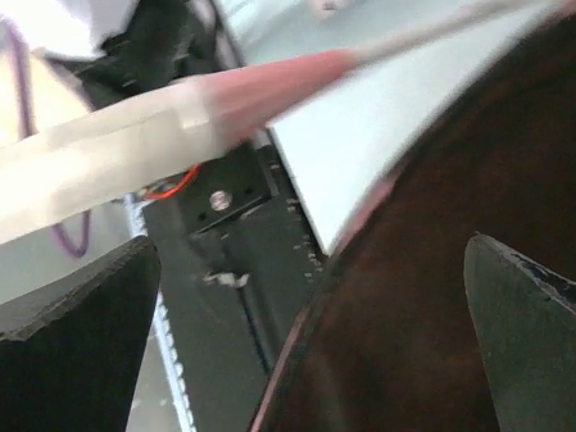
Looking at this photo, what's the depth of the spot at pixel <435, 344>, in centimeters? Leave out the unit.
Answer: 28.9
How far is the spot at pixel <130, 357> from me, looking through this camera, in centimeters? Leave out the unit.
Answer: 13.2
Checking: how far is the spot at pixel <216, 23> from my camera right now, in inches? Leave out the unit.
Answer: 19.0
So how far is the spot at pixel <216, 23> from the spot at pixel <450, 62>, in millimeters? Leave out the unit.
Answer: 214
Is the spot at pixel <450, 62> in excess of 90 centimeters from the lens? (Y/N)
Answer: N
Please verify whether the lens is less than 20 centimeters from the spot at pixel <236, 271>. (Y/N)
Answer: N
